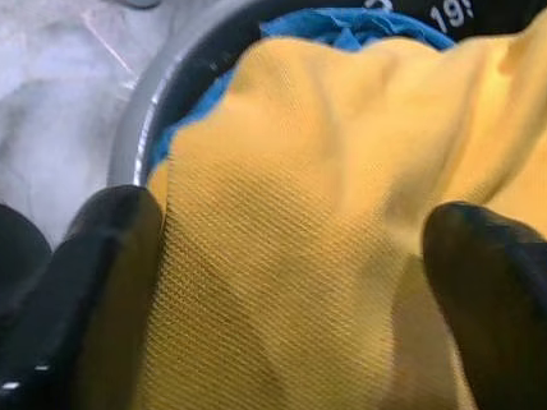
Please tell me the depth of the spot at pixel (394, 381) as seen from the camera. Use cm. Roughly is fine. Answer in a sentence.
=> In this image, the depth of the spot at pixel (394, 381) is roughly 10 cm.
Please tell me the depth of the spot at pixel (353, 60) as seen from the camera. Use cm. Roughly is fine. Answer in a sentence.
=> In this image, the depth of the spot at pixel (353, 60) is roughly 14 cm.
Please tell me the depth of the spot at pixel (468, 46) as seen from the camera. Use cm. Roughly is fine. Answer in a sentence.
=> In this image, the depth of the spot at pixel (468, 46) is roughly 18 cm.
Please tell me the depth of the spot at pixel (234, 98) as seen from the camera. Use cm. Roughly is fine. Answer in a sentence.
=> In this image, the depth of the spot at pixel (234, 98) is roughly 12 cm.
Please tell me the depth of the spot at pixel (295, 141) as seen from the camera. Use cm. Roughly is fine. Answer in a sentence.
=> In this image, the depth of the spot at pixel (295, 141) is roughly 10 cm.
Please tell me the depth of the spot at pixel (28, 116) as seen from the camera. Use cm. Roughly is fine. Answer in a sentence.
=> In this image, the depth of the spot at pixel (28, 116) is roughly 90 cm.
